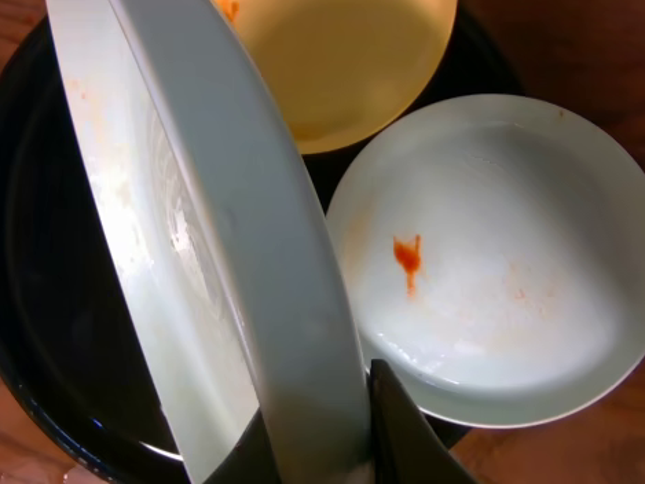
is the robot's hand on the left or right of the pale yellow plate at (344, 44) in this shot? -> Left.
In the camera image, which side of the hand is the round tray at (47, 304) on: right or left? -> Left.
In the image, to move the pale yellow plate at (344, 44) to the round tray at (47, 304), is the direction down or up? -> Down.
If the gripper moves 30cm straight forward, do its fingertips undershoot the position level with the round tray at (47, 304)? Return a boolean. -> False
